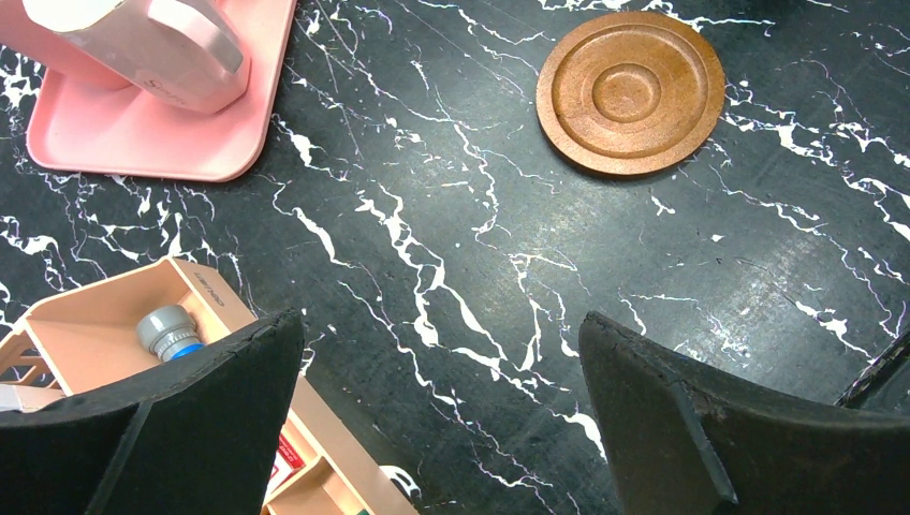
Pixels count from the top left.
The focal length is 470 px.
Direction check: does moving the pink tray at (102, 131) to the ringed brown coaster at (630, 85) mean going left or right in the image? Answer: right
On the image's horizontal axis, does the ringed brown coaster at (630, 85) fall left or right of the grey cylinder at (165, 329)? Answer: right
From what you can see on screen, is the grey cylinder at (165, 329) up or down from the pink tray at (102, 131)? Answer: down
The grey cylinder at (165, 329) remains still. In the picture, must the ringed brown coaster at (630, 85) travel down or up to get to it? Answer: down
